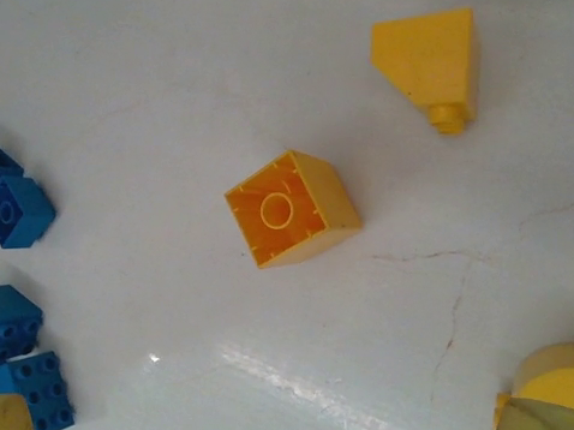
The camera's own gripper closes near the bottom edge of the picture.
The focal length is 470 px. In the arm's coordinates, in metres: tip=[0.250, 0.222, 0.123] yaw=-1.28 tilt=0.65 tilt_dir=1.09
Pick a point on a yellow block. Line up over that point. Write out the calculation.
Yellow block: pixel (292, 209)
Spot straight below the gripper: (394, 327)
Gap right in the image: about -0.027 m
Gap up in the image: about 0.046 m
Image right, in the arm's axes = (cos(yaw), sin(yaw)) = (cos(-1.28), sin(-1.28)) = (0.287, -0.958)
Image up, in the arm's axes = (-sin(yaw), cos(yaw)) = (0.958, 0.287)
Move = gap right * image right + gap up * image up = -0.027 * (0.287, -0.958) + 0.046 * (0.958, 0.287) = (0.036, 0.039) m
New position = tip + move = (0.250, 0.222) + (0.036, 0.039) = (0.286, 0.261) m
Distance to move = sqrt(0.036^2 + 0.039^2) = 0.053 m
Already lined up (within 0.02 m)? 0.053 >= 0.02, so no
